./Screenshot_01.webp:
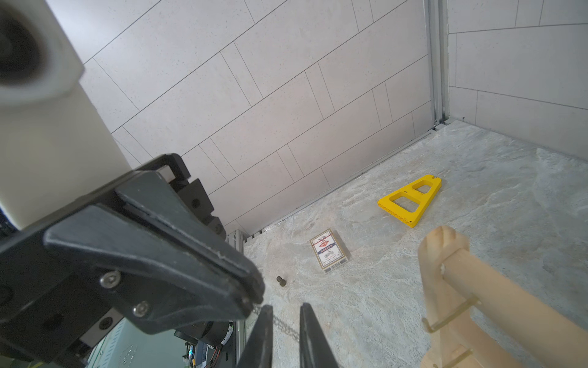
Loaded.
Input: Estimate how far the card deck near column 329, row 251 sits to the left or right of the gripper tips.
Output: Right: 0.100 metres.
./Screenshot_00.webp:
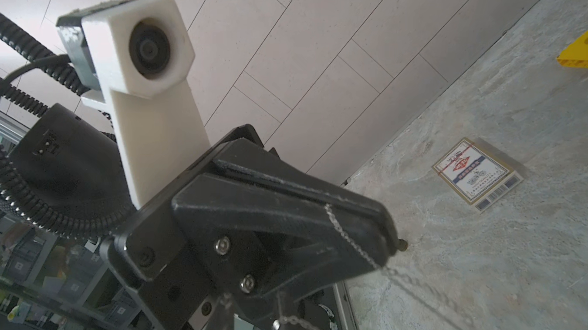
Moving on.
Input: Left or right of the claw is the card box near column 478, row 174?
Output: Right.
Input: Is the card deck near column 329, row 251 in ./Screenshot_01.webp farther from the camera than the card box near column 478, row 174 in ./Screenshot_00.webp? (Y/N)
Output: Y.
